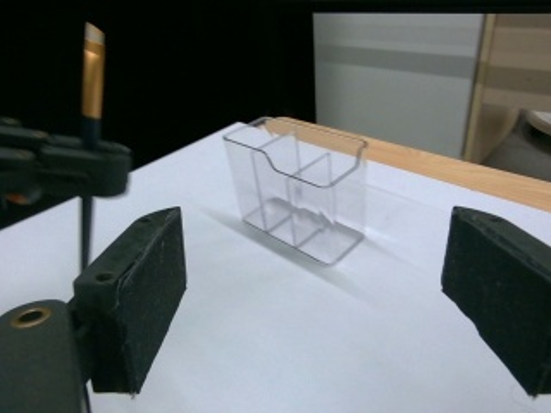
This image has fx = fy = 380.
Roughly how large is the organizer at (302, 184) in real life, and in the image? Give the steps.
True span ≈ 11.8 cm
Edges: (292, 245), (296, 125)
Apparent span = √((296 - 292)² + (245 - 125)²) = 120 px
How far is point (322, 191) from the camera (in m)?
0.295
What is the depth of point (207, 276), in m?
0.348
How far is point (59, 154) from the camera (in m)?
0.179
